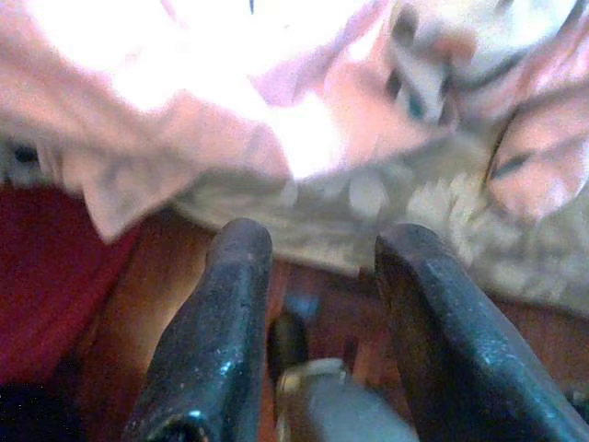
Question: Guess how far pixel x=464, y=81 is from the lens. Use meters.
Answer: ~0.200 m

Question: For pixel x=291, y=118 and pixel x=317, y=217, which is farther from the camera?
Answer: pixel x=317, y=217

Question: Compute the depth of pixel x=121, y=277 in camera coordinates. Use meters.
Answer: ~0.627 m

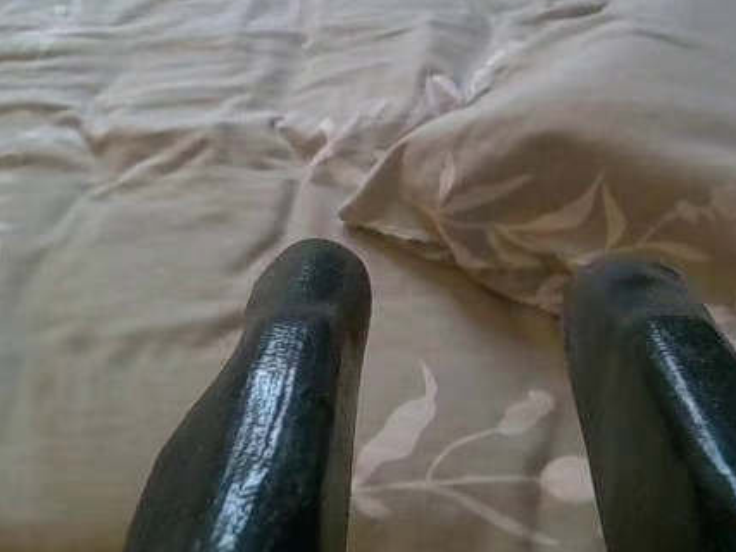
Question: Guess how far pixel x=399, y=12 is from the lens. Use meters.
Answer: ~0.517 m

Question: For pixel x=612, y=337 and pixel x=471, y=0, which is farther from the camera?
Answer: pixel x=471, y=0

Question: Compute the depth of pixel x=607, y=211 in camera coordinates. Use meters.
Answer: ~0.311 m

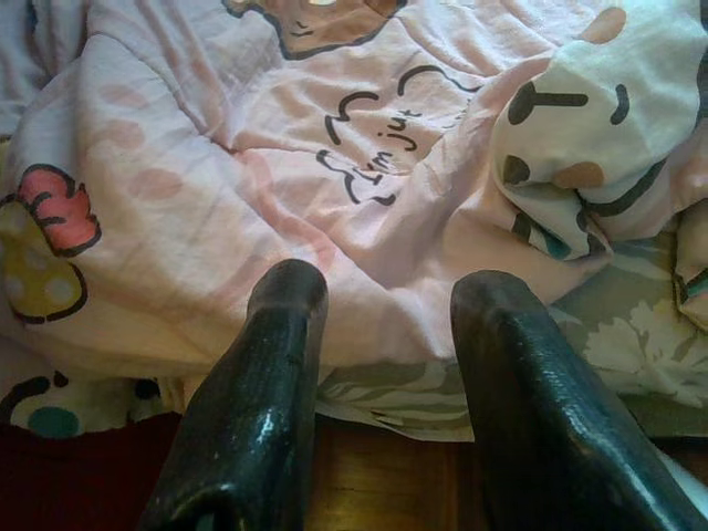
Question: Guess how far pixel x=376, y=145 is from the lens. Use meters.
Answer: ~0.293 m

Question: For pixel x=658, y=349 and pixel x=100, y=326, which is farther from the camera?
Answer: pixel x=658, y=349

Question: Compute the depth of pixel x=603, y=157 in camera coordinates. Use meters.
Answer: ~0.194 m

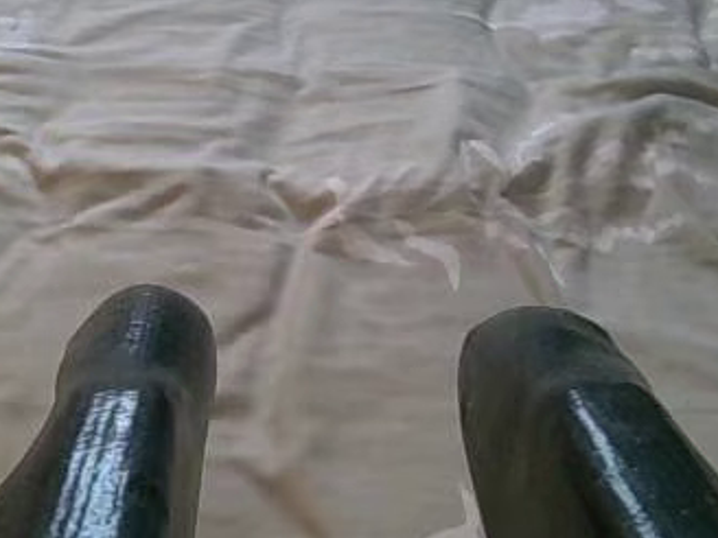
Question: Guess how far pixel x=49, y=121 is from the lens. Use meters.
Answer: ~0.498 m

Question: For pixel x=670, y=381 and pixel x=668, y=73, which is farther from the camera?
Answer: pixel x=668, y=73

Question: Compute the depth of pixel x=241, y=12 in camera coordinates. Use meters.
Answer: ~0.588 m

